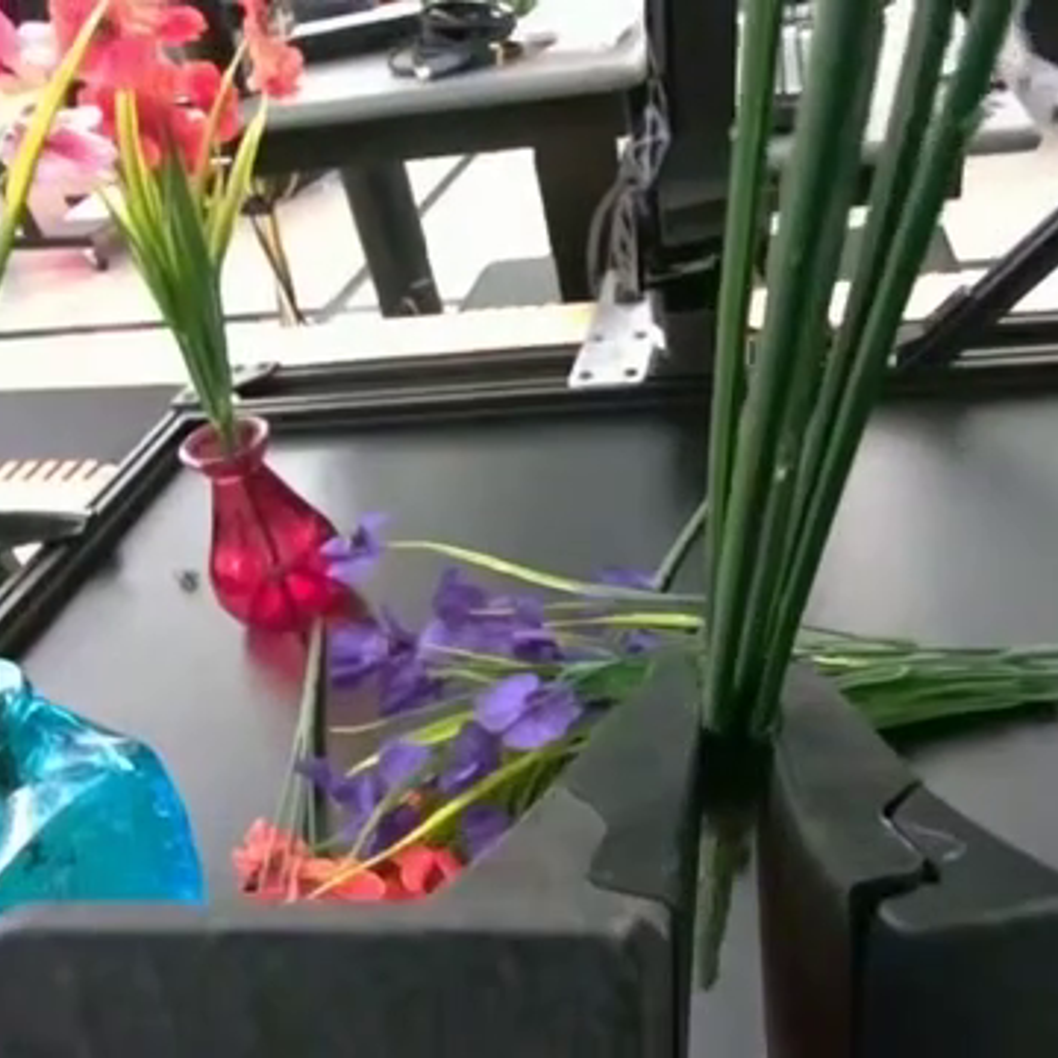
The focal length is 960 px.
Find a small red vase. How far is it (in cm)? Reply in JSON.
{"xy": [271, 583], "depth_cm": 47.9}
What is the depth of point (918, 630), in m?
0.429
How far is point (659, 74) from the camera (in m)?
0.492
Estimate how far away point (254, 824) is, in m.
0.392
